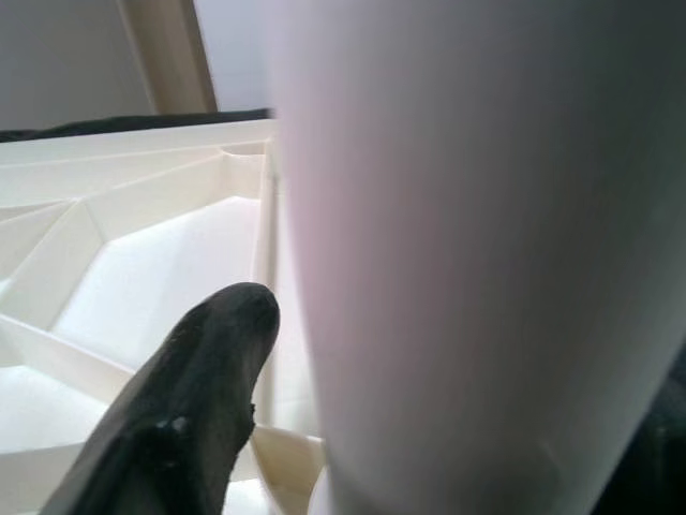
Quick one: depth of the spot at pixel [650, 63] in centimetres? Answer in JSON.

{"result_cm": 3.5}

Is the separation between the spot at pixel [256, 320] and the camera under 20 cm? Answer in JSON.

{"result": true}

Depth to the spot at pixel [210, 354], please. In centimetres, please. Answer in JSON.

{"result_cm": 6.9}

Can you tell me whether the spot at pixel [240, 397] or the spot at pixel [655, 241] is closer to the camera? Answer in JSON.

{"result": "spot at pixel [655, 241]"}

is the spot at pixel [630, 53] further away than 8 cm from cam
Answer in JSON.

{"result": false}

